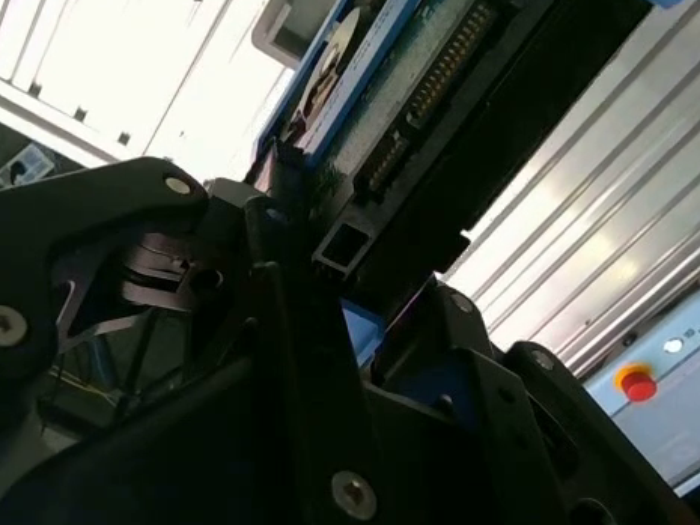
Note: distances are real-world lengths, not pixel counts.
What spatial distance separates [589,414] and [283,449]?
72mm

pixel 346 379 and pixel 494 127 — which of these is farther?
pixel 494 127

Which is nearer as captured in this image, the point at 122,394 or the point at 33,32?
the point at 33,32

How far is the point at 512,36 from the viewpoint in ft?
0.33

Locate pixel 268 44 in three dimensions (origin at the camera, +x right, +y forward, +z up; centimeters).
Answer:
(-6.2, 44.3, 16.6)

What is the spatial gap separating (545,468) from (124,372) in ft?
4.91

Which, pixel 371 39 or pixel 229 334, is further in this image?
pixel 371 39

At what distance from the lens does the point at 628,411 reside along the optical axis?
648 mm

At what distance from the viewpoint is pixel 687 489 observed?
28.79 inches

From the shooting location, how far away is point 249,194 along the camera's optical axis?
0.422 ft

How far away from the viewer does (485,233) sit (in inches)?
22.09

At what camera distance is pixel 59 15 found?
0.43 meters

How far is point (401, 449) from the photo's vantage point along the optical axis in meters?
0.09

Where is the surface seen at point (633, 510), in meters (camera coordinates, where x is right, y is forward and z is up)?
(0.047, 0.104, -0.041)

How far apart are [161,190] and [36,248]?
30 millimetres

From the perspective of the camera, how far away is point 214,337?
10.4 cm

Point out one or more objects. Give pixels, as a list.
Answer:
- disk [334, 60]

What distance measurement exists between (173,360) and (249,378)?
1573mm
